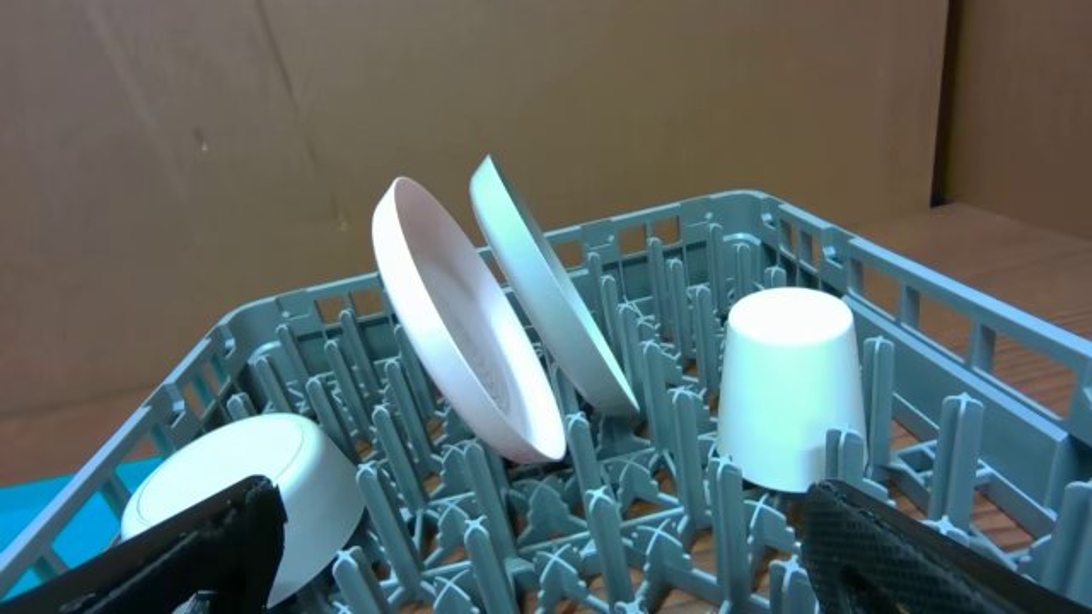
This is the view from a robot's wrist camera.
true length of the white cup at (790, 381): 10.1 cm
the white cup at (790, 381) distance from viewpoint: 25.6 cm
